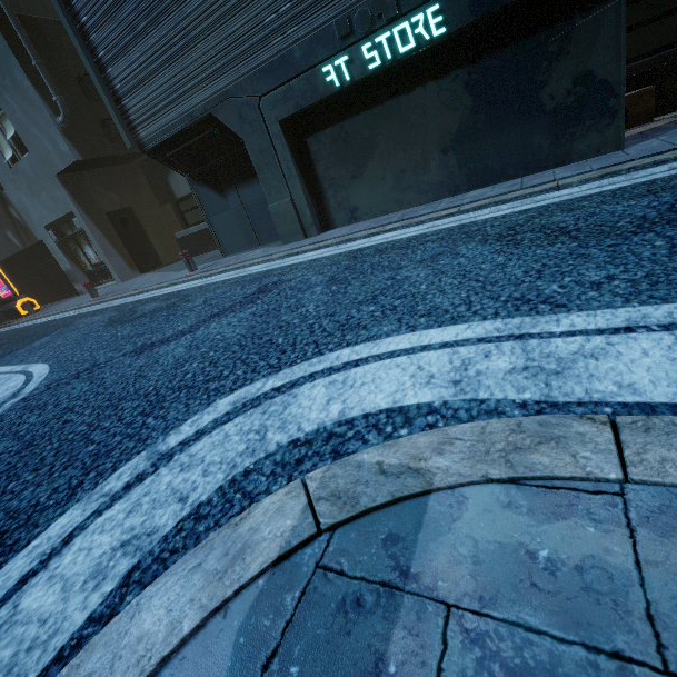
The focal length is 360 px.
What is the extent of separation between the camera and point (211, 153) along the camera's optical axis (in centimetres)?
837

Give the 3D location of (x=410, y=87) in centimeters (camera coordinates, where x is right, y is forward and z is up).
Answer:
(116, 578, 403)

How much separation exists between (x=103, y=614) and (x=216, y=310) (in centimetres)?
381

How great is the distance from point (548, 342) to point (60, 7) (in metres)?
10.8

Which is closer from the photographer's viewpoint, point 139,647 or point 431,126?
point 139,647

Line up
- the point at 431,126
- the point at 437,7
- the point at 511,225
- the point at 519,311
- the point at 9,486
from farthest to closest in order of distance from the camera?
the point at 431,126, the point at 437,7, the point at 511,225, the point at 9,486, the point at 519,311

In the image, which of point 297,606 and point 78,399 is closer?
point 297,606

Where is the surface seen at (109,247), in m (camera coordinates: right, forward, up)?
(-8.73, 13.71, 3.46)

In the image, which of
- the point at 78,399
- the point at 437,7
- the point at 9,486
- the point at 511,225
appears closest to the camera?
the point at 9,486

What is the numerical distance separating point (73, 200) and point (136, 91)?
7.27 metres

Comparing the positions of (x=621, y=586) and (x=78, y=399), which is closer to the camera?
(x=621, y=586)

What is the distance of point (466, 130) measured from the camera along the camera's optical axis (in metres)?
5.75

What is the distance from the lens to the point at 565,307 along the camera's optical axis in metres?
1.99

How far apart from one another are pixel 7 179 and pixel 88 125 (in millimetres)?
4665

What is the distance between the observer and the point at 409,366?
198cm

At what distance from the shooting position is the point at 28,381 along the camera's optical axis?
4657 millimetres

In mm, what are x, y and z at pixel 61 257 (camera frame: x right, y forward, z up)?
(-11413, 14840, 3332)

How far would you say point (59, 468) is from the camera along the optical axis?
227 cm

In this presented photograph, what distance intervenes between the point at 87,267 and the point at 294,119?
41.9 ft

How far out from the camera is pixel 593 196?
3.71 meters

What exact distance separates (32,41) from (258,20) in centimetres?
994

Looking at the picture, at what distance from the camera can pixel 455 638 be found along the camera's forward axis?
84 cm

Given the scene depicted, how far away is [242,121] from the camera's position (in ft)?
23.0
